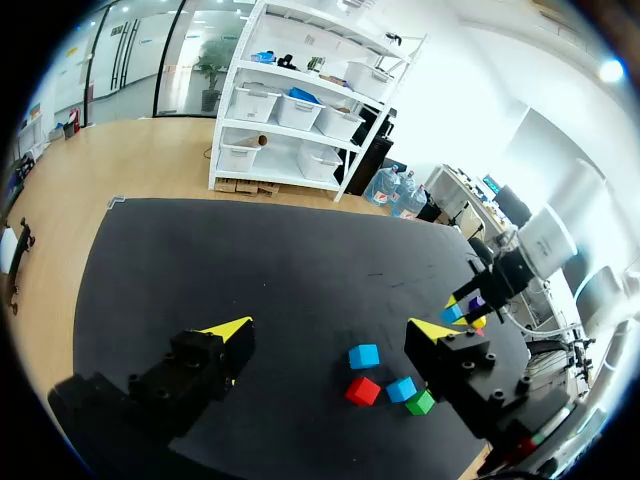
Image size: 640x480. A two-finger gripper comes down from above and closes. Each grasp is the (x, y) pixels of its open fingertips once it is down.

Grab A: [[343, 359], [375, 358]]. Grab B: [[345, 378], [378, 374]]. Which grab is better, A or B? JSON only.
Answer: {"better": "A", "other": "slips"}

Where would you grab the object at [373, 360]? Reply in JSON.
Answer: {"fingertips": [[338, 344], [381, 367]]}

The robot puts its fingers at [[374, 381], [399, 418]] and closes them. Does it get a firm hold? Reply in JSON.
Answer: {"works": false, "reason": "slips"}

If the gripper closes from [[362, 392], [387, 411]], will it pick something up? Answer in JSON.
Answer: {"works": false, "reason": "finger_hits_object"}

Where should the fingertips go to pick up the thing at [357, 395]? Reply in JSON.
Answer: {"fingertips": [[343, 371], [374, 411]]}

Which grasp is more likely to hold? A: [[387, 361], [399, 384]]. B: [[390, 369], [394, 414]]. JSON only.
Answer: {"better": "B", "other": "finger_hits_object"}

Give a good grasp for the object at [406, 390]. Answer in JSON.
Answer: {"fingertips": [[396, 411], [397, 370]]}

